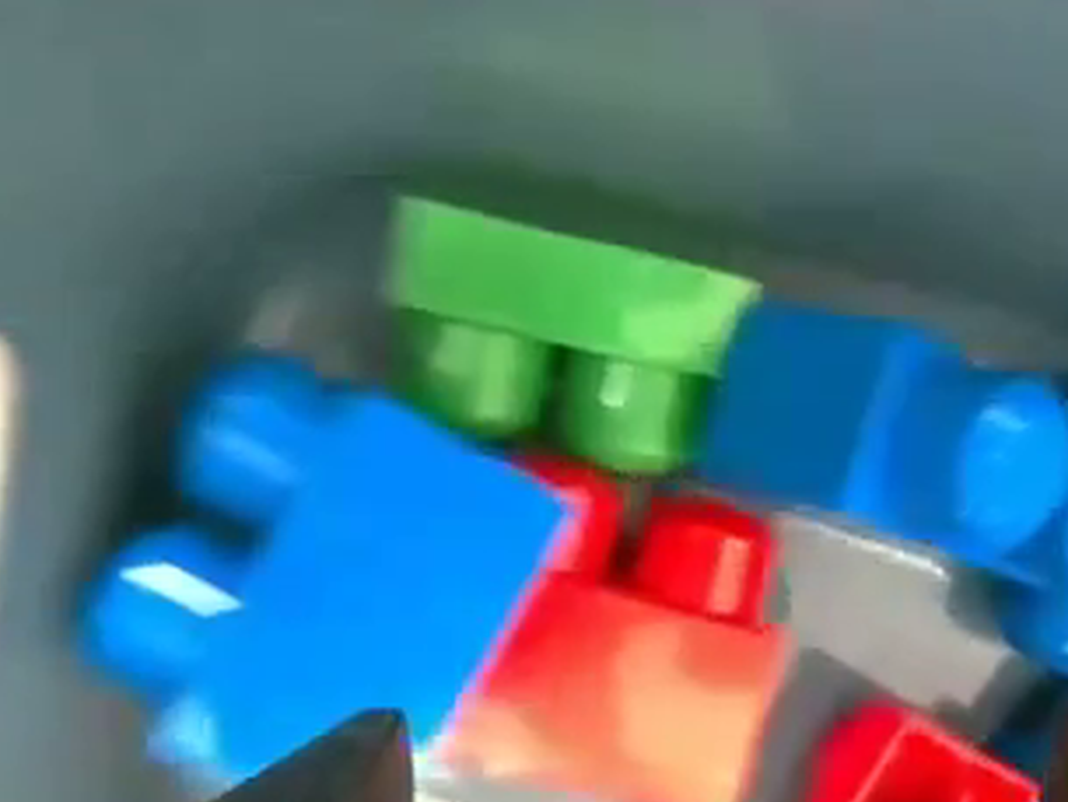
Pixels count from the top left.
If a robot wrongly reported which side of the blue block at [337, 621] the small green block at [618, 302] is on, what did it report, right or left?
Left
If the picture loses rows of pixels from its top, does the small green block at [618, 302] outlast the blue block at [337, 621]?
No
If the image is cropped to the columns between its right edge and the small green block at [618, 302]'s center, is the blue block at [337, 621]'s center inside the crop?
No
